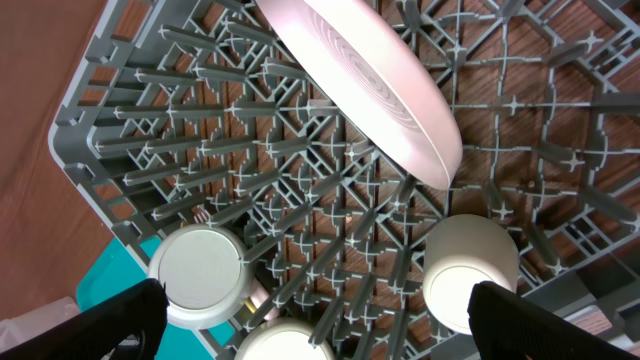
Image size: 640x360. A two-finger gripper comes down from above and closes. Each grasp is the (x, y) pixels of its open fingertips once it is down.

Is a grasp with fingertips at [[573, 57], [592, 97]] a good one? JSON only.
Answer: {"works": false, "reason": "finger_hits_object"}

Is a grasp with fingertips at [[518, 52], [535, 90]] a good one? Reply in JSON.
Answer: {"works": false, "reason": "misses"}

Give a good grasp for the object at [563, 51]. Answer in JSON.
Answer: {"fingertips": [[562, 30], [579, 71]]}

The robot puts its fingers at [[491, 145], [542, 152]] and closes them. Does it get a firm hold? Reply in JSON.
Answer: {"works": false, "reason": "finger_hits_object"}

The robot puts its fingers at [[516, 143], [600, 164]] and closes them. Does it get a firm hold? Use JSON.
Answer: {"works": true}

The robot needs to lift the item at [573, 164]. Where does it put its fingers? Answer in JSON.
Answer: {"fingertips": [[529, 152], [583, 160]]}

